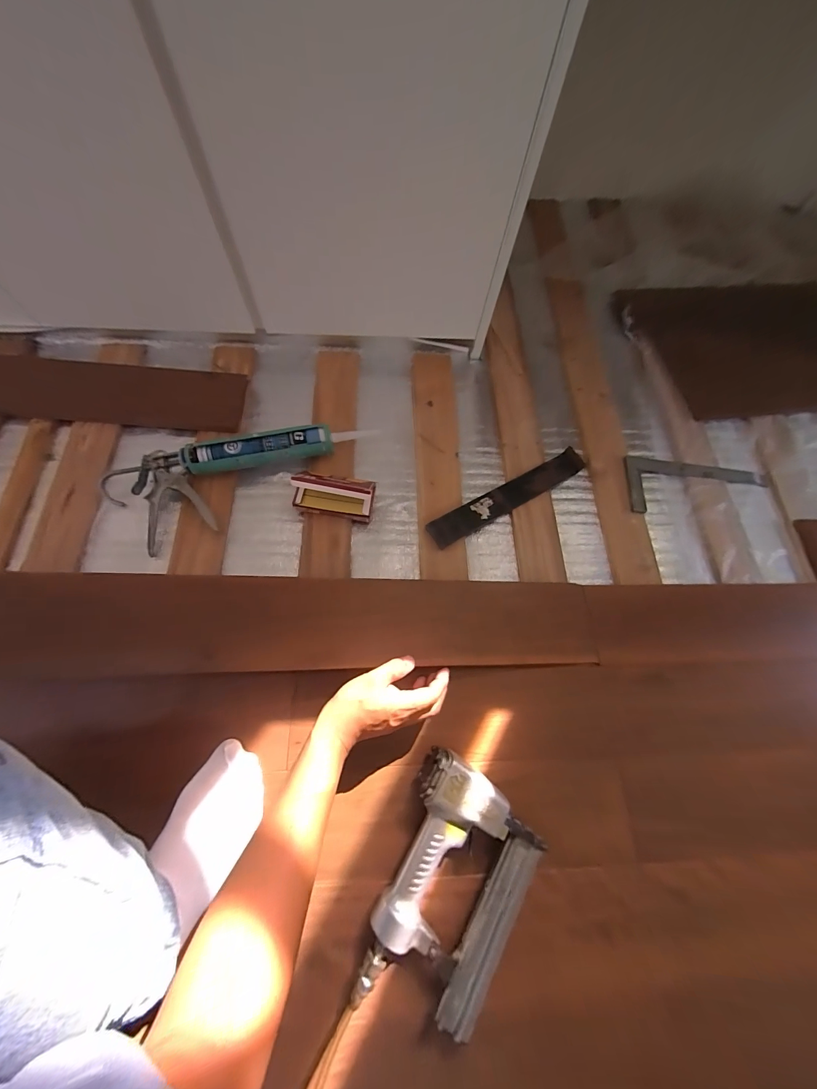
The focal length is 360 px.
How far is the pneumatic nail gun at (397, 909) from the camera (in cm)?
41.8
